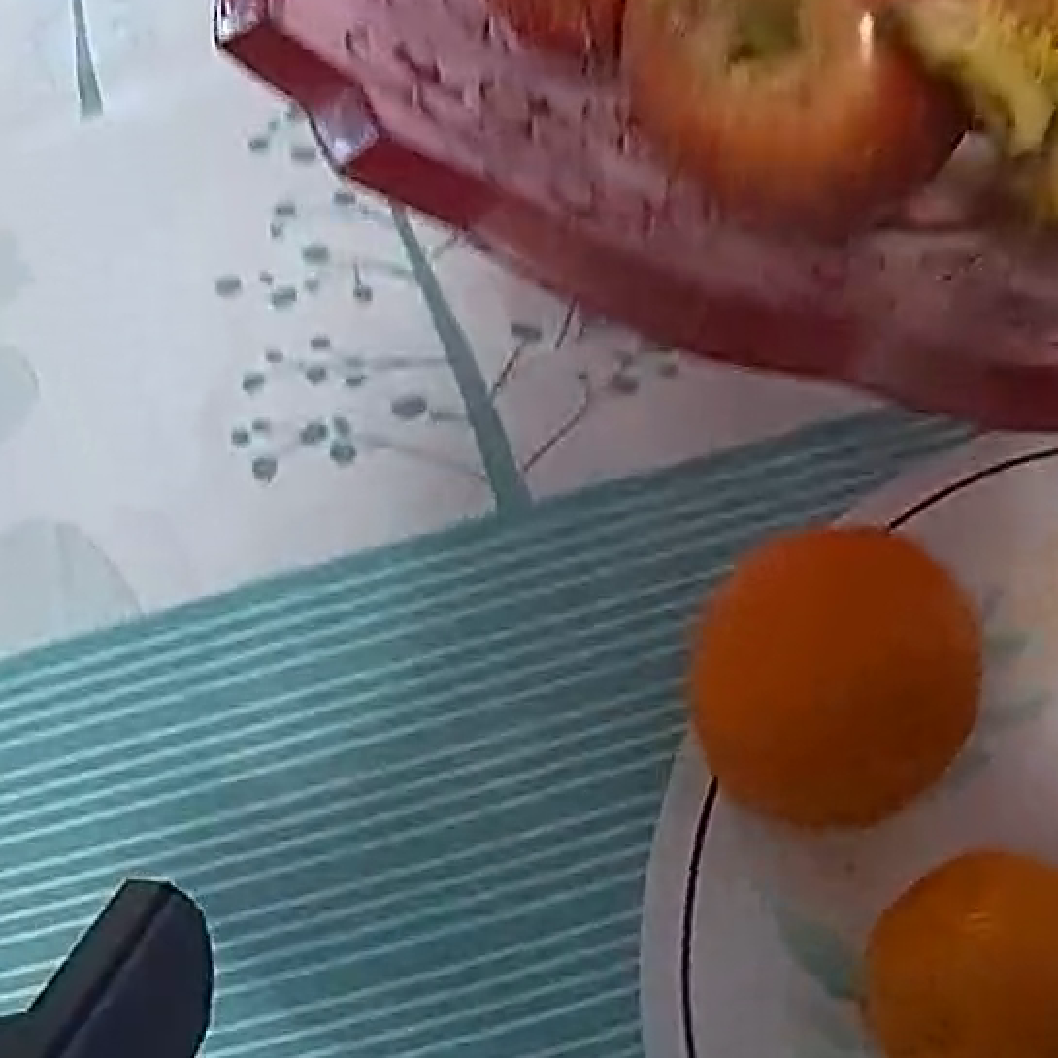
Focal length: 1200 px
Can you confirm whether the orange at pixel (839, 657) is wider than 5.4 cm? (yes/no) no
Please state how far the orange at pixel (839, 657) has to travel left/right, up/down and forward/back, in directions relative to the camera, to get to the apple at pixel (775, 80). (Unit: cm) 0.4 cm to the left, 9.2 cm up, 2.8 cm forward
